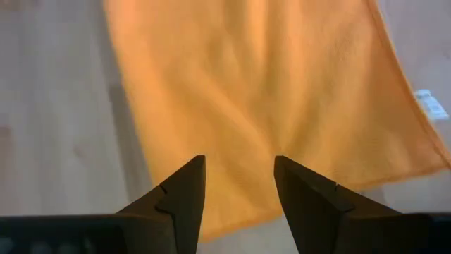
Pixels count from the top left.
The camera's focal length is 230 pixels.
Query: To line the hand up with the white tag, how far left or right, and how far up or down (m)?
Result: right: 0.141m; up: 0.012m
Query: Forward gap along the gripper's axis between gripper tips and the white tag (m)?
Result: 0.066m
